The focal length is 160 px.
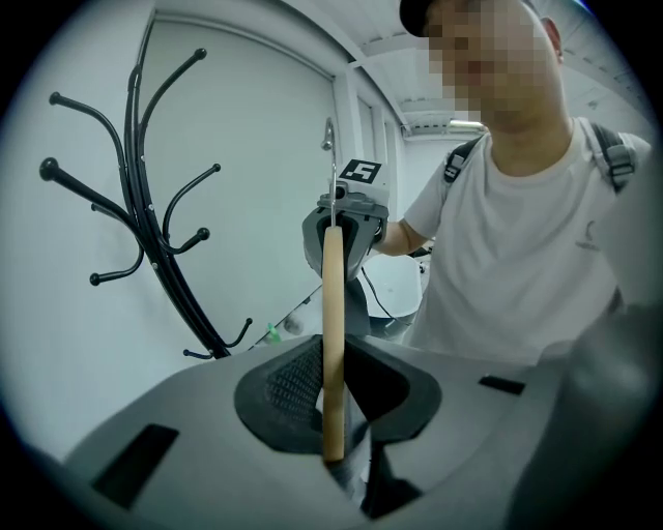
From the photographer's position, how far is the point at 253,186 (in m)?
0.830

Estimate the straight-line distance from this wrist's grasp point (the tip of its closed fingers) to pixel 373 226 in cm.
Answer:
13.7

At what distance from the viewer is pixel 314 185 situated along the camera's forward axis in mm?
1280

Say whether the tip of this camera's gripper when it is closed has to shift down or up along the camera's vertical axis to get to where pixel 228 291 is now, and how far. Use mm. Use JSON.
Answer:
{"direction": "down", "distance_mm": 101}

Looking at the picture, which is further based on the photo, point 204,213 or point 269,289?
point 269,289

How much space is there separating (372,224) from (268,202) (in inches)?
37.18

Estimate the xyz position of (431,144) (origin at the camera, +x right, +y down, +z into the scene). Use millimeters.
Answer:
(2984, -3579, 3496)

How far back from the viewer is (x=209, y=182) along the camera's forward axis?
62.1 cm

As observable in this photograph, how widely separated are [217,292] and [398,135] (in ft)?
15.358

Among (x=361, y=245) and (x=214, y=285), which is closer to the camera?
(x=361, y=245)

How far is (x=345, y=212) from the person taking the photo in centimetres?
20.6

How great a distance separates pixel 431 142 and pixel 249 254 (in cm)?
561.4

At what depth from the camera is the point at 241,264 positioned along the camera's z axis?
0.848m

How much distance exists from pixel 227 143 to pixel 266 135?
296 millimetres

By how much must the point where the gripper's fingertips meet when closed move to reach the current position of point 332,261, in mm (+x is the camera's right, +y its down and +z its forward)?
(-7, -56, 5)

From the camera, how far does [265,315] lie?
1024 mm

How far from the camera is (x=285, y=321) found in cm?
121.5

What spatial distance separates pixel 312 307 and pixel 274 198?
966mm

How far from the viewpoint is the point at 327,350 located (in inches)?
3.98

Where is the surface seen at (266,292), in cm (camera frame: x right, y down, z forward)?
(-44.2, 19.4, 102.0)

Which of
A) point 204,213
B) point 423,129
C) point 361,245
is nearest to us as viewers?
point 361,245

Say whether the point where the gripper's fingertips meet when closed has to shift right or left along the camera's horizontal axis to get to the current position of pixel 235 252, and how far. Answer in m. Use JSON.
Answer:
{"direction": "left", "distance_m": 0.550}

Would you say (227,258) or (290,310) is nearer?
(227,258)

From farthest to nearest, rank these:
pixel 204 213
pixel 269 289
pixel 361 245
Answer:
pixel 269 289 → pixel 204 213 → pixel 361 245

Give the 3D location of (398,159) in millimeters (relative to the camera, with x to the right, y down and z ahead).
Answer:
(1578, -2461, 3110)

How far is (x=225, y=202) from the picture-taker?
2.337 ft

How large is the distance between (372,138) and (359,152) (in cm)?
115.6
